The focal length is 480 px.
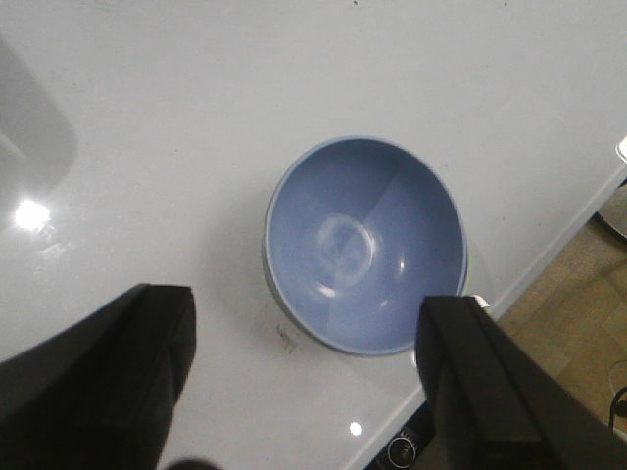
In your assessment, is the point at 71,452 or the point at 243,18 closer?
the point at 71,452

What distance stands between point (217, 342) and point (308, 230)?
0.326 feet

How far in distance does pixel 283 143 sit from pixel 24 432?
1.067 feet

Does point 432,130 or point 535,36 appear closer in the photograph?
point 432,130

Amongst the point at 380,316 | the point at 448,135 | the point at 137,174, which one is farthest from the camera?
the point at 448,135

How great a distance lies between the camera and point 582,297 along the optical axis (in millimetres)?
1148

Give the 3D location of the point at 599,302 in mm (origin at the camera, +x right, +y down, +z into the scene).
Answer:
(675, 211, 1148)

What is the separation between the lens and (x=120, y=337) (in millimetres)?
92

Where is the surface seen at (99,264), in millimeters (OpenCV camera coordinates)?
(-151, 36, 339)

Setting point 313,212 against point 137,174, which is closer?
point 313,212

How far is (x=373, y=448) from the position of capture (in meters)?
0.325

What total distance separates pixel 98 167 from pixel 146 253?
0.248 feet

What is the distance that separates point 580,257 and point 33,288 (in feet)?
3.908

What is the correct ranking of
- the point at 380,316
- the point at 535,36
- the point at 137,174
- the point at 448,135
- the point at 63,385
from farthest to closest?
the point at 535,36
the point at 448,135
the point at 137,174
the point at 380,316
the point at 63,385

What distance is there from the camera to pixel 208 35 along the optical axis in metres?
0.400

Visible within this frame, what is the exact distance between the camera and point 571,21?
0.439 metres

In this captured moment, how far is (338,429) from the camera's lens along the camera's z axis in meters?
0.324

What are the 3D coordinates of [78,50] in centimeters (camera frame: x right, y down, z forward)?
(-18.7, -12.9, 38.5)

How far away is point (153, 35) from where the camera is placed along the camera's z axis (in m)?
0.395

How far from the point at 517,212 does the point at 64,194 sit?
34.4 cm

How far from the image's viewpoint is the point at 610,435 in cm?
7.0

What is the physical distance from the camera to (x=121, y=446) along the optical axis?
0.074 meters

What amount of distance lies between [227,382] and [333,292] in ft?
0.307
